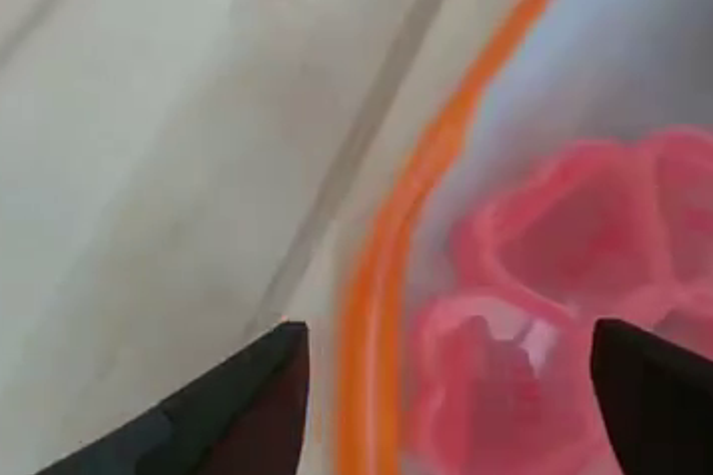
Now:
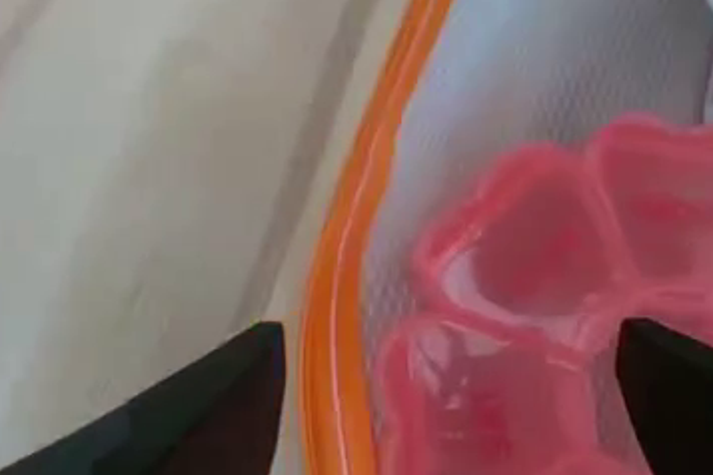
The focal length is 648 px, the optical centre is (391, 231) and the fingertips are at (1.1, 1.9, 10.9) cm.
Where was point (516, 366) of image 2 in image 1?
[553, 346]
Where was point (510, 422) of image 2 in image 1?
[540, 397]
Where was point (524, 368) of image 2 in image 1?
[560, 349]
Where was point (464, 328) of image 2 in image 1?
[510, 302]
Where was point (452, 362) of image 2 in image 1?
[494, 332]
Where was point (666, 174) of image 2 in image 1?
[709, 188]
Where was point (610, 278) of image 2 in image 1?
[649, 276]
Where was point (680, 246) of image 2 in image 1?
[712, 256]
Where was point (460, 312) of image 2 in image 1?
[508, 286]
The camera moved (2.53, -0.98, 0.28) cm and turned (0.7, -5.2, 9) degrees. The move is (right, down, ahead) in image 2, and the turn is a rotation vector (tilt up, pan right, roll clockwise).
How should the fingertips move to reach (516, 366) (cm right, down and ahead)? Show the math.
In image 1: (553, 346)
Lens distortion: small
Without the rotation = (553, 346) rotated by (-0.7, 5.2, -9) degrees = (635, 325)
Shift in x = 635 - 516 = 119 px
Pixels from centre = 635 - 391 = 244 px
Depth = (focal length × move right - pixels from centre × move ahead) / shift = (648 × 2.53 - 244 × 0.28) / 119 = (1639.44 - 68.32) / 119 = 1571.12 / 119 = 13.2 cm
Right of the camera = (x - centre x) × depth / focal length = (516 - 391) × 13.2 / 648 = 2.5 cm
Down from the camera = (y - centre y) × depth / focal length = (366 - 231) × 13.2 / 648 = 2.8 cm
From the fingertips = (right, down, depth) - fingertips = (2.5, 2.8, 13.2) - (1.1, 1.9, 10.9) = (1.4, 0.9, 2.3) cm
Would closing now pinch that exact spot? no
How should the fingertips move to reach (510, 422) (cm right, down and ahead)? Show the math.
In image 1: (540, 397)
Lens distortion: small
Without the rotation = (540, 397) rotated by (-0.7, 5.2, -9) degrees = (630, 379)
Shift in x = 630 - 510 = 120 px
Pixels from centre = 630 - 391 = 239 px
Depth = (focal length × move right - pixels from centre × move ahead) / shift = (648 × 2.53 - 239 × 0.28) / 120 = (1639.44 - 66.92) / 120 = 1572.52 / 120 = 13.1 cm
Right of the camera = (x - centre x) × depth / focal length = (510 - 391) × 13.1 / 648 = 2.4 cm
Down from the camera = (y - centre y) × depth / focal length = (422 - 231) × 13.1 / 648 = 3.9 cm
From the fingertips = (right, down, depth) - fingertips = (2.4, 3.9, 13.1) - (1.1, 1.9, 10.9) = (1.3, 2.0, 2.2) cm
Would closing now pinch that exact spot? no
